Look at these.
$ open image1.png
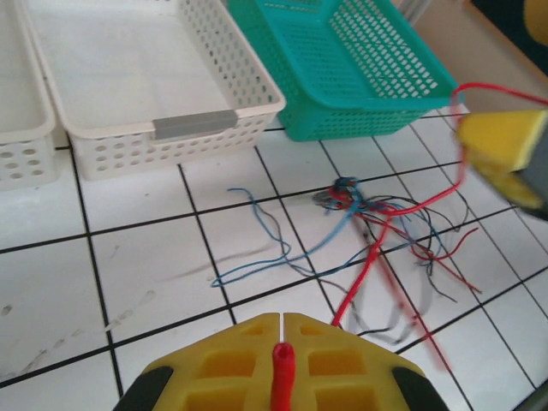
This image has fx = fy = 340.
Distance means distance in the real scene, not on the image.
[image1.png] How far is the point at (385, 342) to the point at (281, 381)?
32.3 centimetres
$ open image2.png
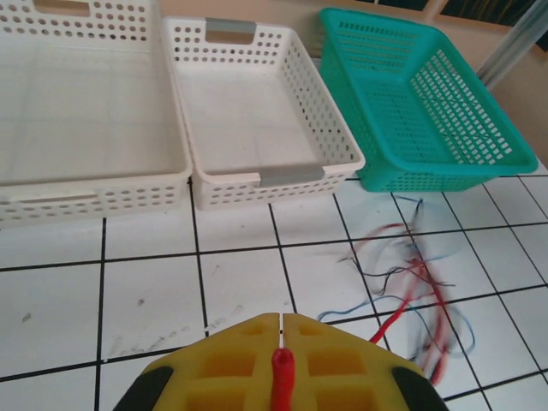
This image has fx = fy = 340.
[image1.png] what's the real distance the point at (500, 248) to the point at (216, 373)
53.3 centimetres
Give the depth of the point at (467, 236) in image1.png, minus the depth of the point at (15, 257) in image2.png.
13.6 centimetres
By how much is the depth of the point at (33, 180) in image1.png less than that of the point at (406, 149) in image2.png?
28.6 centimetres
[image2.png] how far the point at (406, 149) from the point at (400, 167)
20.6 centimetres
